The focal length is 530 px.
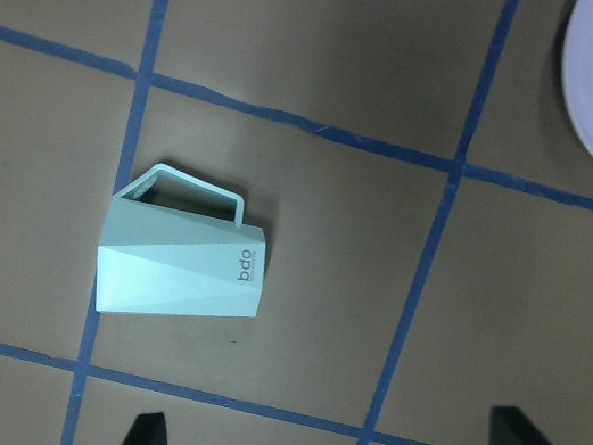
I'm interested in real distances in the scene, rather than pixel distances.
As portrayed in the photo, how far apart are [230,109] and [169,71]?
0.168ft

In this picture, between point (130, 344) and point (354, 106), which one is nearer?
point (354, 106)

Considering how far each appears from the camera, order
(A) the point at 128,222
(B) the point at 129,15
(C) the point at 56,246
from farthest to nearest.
1. (C) the point at 56,246
2. (B) the point at 129,15
3. (A) the point at 128,222

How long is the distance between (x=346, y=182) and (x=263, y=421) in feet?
0.700

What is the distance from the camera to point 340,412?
0.447 m

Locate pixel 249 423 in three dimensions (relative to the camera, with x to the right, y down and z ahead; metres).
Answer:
(-0.040, 0.171, 0.443)

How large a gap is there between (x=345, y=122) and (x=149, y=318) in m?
0.216

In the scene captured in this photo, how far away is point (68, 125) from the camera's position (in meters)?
0.383

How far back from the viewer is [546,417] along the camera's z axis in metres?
0.461

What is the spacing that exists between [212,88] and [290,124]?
0.063 meters

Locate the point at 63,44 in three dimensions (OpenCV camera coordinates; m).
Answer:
(-0.165, -0.126, 0.372)

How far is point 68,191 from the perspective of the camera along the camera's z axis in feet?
1.290

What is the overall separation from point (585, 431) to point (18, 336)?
0.488 metres

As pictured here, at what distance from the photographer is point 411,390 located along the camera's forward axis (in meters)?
0.447

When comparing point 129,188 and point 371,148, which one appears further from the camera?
point 371,148

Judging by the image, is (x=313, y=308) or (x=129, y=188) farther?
(x=313, y=308)

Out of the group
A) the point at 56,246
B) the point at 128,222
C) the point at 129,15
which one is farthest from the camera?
the point at 56,246

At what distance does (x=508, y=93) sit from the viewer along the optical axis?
1.311 ft

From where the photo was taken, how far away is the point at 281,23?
379 mm

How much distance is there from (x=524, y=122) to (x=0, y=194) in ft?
1.303

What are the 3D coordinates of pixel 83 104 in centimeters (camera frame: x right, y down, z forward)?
(-15.4, -8.6, 38.1)

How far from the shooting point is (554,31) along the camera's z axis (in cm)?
39.1

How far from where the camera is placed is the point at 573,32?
376mm
